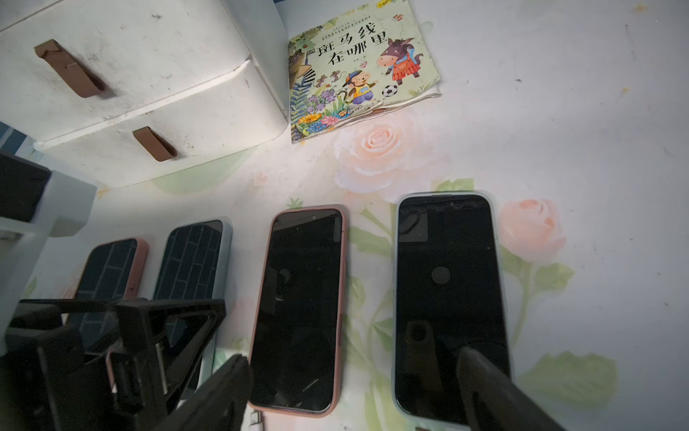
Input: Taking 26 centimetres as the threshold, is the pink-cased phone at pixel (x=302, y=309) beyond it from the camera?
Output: No.
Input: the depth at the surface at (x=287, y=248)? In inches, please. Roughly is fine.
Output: 9 inches.
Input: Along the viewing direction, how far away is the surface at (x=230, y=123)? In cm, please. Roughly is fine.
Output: 26 centimetres.
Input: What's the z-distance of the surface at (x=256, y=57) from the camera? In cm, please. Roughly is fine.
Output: 23 centimetres.
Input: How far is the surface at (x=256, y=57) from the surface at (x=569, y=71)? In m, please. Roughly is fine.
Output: 0.30 metres.
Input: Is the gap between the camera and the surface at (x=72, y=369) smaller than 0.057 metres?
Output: No.
